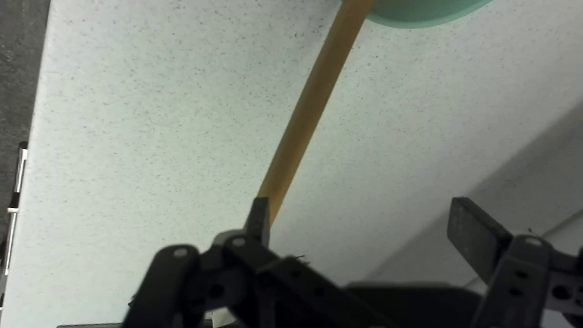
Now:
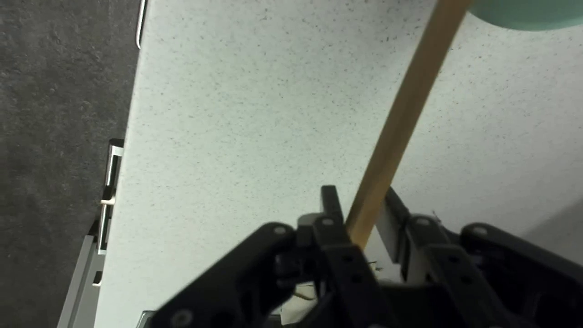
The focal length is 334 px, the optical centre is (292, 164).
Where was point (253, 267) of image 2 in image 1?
on the gripper
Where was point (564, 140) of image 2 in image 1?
[453, 134]
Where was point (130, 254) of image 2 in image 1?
[40, 259]
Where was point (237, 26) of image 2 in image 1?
[150, 13]
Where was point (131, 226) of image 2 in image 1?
[41, 225]
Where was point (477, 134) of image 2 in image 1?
[382, 127]
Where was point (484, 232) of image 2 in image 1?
on the gripper
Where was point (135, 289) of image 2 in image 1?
[47, 301]
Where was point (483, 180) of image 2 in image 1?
[392, 171]
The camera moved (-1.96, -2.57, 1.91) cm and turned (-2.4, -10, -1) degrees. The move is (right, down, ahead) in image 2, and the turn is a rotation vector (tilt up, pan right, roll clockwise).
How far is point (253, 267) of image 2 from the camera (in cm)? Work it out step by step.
Same point in image 1: it moves with the camera, so can't triangulate
Depth by eye ≈ 10.1 cm
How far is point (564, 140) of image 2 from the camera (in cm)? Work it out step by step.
Same point in image 1: (453, 134)
Lens distortion: small
With the camera's turn undone = (453, 134) rotated by (2.4, 10, 1) degrees = (534, 119)
Shift in x = 534 - 564 = -30 px
Pixels from centre = 534 - 292 = 242 px
Depth = (focal length × move right - pixels from centre × move ahead) / shift = (334 × (-1.96) - 242 × 1.91) / (-30) = (-654.64 - 462.22) / (-30) = -1116.86 / (-30) = 37.2 cm
